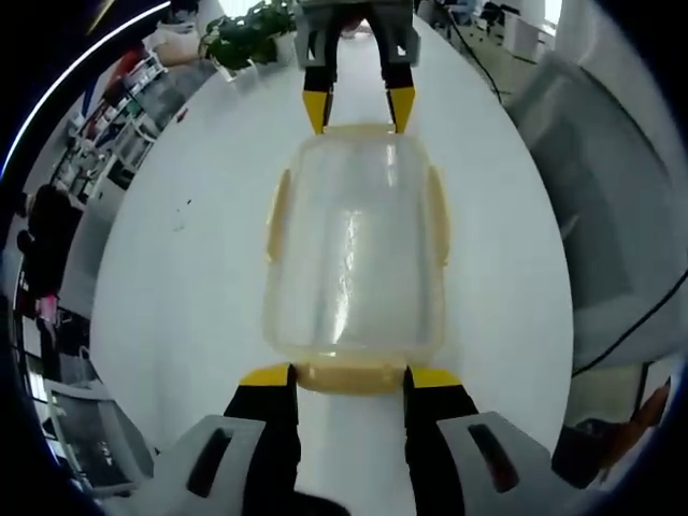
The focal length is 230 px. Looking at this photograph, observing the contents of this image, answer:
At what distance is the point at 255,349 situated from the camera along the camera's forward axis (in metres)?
0.230

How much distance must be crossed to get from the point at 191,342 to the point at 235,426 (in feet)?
0.925

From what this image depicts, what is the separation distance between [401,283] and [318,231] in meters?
0.088

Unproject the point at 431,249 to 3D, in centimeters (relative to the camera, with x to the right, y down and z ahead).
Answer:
(7.2, -0.8, 19.2)

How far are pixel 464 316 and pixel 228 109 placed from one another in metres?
0.718

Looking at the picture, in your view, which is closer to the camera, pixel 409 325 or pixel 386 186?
pixel 409 325

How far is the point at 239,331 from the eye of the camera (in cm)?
24.1

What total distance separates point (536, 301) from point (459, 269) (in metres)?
0.102

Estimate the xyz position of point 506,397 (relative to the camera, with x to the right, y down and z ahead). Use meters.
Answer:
(0.158, 0.139, 0.157)

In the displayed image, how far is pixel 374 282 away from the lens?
187 mm

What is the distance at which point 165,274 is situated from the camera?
30.7cm

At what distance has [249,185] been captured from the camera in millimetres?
319

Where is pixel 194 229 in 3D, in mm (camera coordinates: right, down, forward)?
(-266, -51, 321)

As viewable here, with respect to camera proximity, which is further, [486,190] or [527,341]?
[486,190]

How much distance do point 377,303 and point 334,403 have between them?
11.5 centimetres

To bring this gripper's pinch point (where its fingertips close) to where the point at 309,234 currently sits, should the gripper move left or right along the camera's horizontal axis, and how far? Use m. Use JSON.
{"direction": "left", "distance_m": 0.035}

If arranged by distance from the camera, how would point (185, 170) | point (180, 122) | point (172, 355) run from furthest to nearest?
point (180, 122) > point (185, 170) > point (172, 355)

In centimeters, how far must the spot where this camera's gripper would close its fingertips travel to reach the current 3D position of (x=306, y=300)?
7.7

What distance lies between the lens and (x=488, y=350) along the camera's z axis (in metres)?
0.180

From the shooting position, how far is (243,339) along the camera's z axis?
237 mm

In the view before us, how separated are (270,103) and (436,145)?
1.283ft

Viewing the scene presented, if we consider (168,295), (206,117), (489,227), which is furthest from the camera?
(206,117)

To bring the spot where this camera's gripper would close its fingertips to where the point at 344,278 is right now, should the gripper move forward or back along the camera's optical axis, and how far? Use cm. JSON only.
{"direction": "forward", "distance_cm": 6.7}

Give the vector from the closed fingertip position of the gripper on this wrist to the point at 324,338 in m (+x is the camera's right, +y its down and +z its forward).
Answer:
(-0.019, 0.013, 0.053)

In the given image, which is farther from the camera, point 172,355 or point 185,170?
point 185,170

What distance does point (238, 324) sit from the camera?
245 mm

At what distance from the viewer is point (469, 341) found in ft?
0.618
